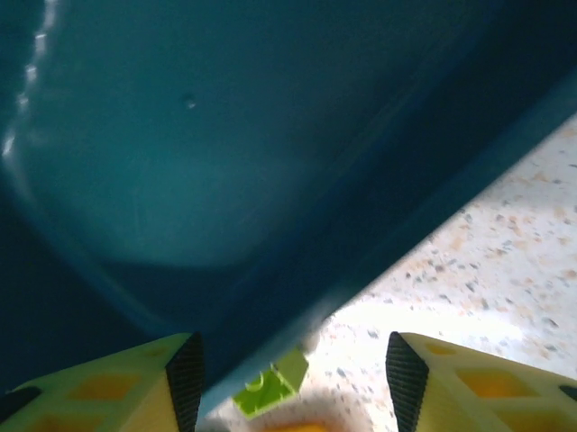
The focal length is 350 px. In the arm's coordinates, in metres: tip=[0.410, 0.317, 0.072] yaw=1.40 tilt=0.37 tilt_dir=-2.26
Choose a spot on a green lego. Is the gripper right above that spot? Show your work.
Green lego: at (270, 386)
Going straight down, the gripper lands at: (295, 350)
Gap right in the image ~ -0.025 m
Gap up in the image ~ -0.051 m
Image right, in the arm's axes = (cos(yaw), sin(yaw)) = (cos(1.40), sin(1.40)) = (0.170, 0.985)
Image up, in the arm's axes = (-sin(yaw), cos(yaw)) = (-0.985, 0.170)
Move = gap right * image right + gap up * image up = -0.025 * (0.170, 0.985) + (-0.051) * (-0.985, 0.170) = (0.046, -0.033) m
Target = tip + move = (0.410, 0.317) + (0.046, -0.033) = (0.456, 0.284) m
Distance to move = sqrt(0.046**2 + (-0.033)**2) = 0.057 m
Lined up (within 0.02 m)? 0.057 >= 0.02, so no
